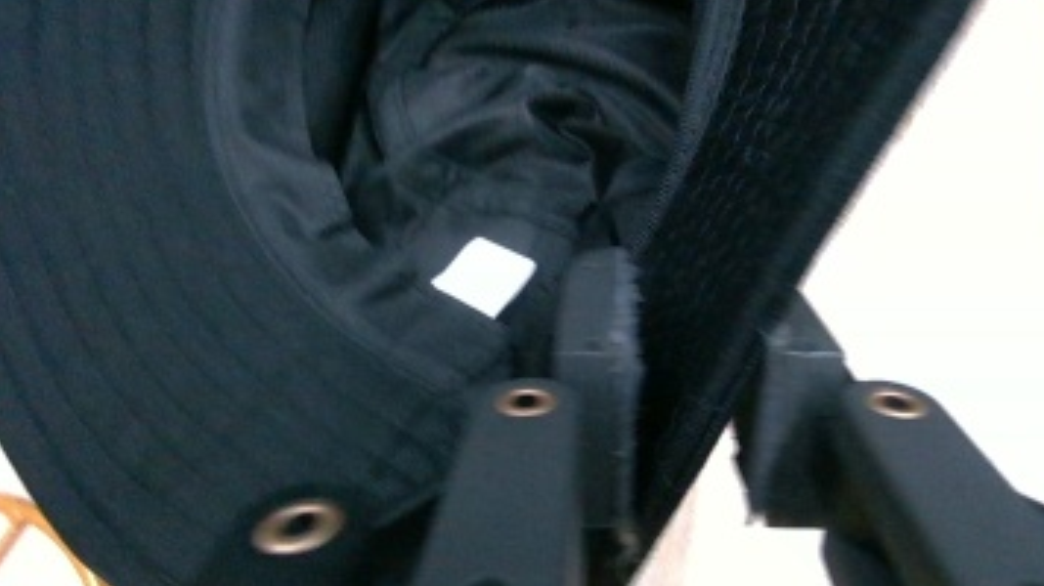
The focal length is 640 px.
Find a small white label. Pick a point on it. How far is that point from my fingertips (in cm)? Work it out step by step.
Where the fingertips would meet: pixel (670, 303), depth ≈ 11.4 cm
Small white label: pixel (482, 276), depth ≈ 21.4 cm
Ahead = object depth - fingertip depth = 21.4 - 11.4 = 10.0 cm
Right of the fingertips ≈ -5.4 cm
Down from the fingertips ≈ -0.2 cm
Straight-line distance = √(ahead² + right² + down²) = √(10.0² + (-5.4)² + (-0.2)²) = 11.4 cm
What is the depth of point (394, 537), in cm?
6.1
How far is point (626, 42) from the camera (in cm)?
25.1
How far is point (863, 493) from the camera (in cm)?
6.3
